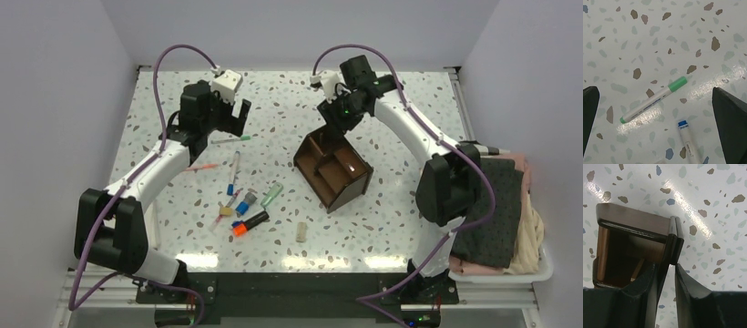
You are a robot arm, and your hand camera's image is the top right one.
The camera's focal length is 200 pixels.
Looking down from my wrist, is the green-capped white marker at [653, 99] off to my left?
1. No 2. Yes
2
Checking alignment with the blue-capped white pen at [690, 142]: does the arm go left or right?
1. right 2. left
1
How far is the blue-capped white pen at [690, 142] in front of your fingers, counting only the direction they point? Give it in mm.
15mm
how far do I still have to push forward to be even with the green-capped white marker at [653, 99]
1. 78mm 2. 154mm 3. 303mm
1
